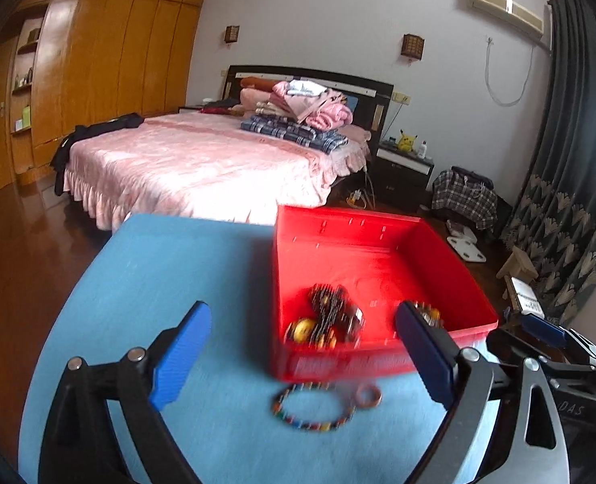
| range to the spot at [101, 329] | 0.2 metres. |
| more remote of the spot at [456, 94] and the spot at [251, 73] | The spot at [251, 73]. |
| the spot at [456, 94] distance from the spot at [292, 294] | 2.4 metres. |
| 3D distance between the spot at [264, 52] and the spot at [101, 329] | 3.0 metres. |
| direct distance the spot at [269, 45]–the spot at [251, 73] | 0.4 metres. |
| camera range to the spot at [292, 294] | 0.3 metres. |
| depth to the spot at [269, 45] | 2.1 metres. |
